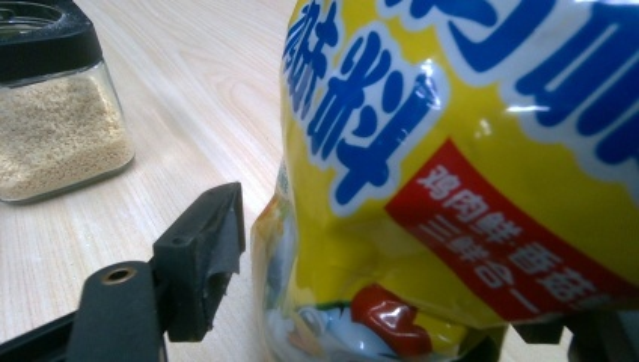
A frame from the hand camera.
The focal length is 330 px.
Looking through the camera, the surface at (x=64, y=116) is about 6.4 in away.
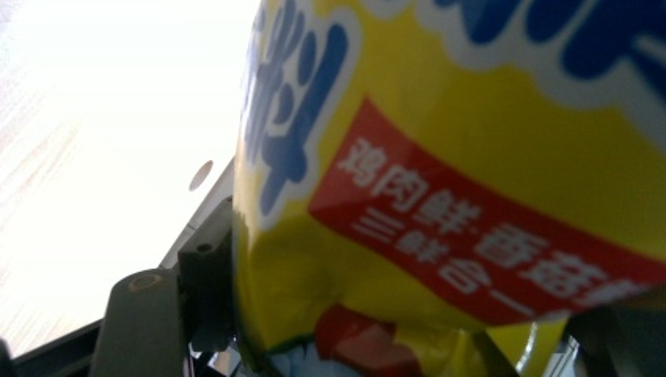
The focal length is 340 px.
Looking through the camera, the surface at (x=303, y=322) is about 2.6 in away.
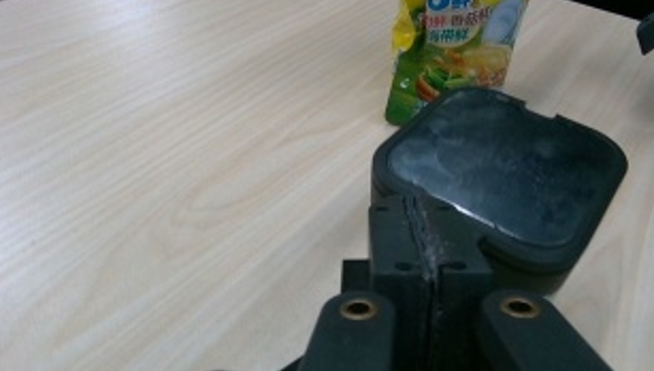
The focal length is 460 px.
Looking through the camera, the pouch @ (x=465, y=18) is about 10.2 in away.
